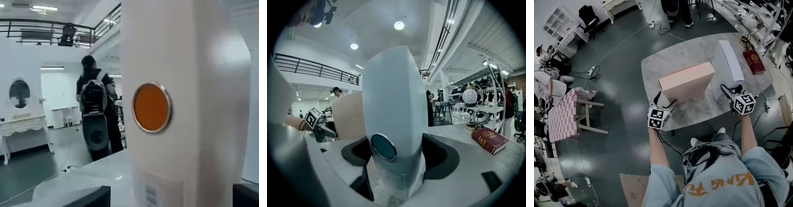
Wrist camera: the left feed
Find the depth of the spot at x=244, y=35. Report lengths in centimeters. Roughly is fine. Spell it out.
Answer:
two hundred sixty-six centimetres
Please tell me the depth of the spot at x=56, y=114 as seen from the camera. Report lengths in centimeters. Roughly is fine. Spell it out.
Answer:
five hundred nineteen centimetres
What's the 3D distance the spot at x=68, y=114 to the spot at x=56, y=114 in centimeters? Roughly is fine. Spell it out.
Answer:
forty-four centimetres
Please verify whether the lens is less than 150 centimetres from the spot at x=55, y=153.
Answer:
no
